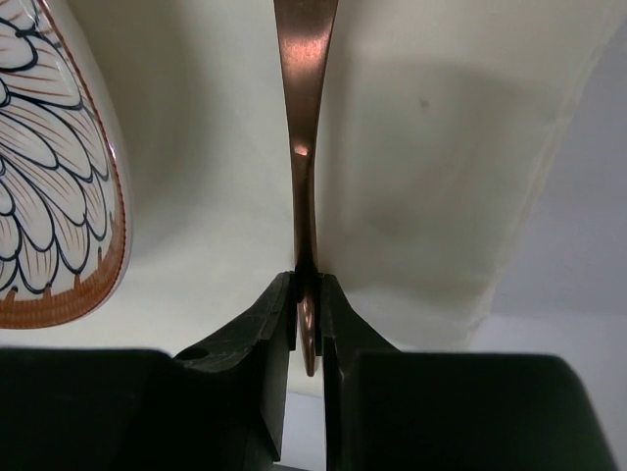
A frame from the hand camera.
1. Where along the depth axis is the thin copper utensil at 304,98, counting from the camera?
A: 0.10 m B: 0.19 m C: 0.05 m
A: 0.10 m
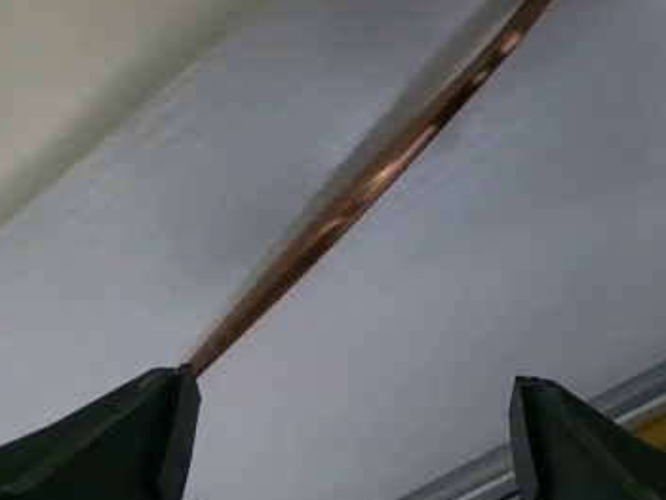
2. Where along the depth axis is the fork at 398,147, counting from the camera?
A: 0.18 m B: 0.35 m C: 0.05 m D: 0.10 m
A: 0.18 m
